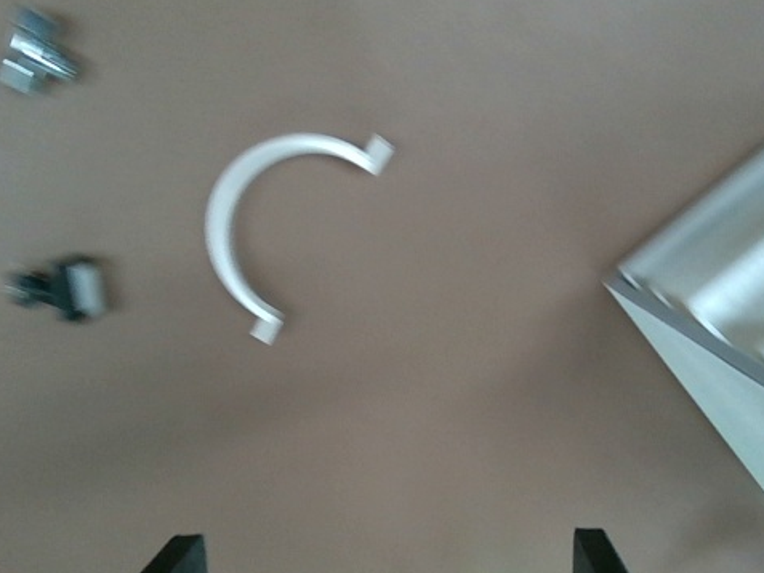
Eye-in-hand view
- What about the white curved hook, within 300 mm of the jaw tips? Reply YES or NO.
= NO
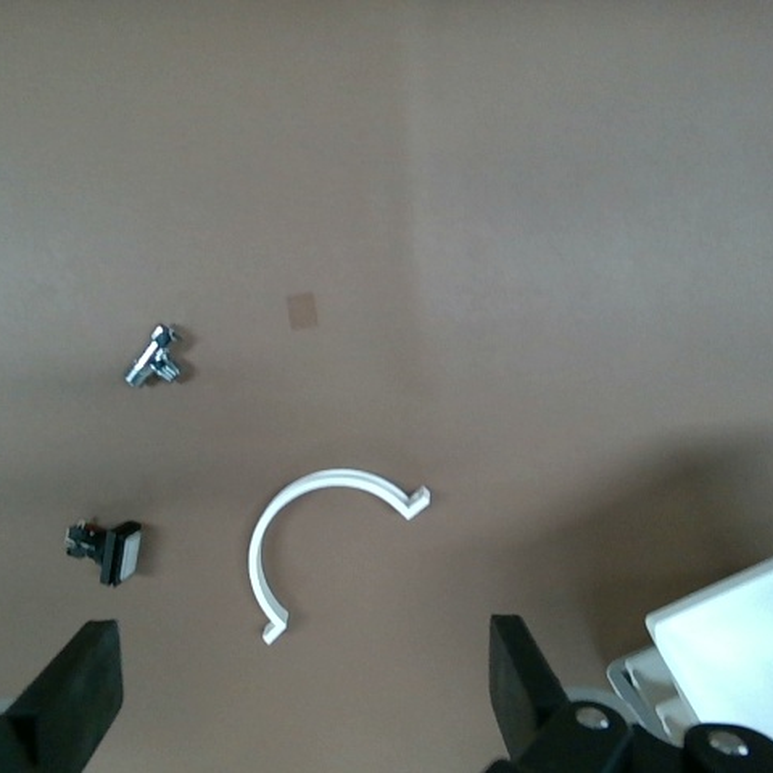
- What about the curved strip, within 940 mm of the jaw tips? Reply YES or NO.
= YES
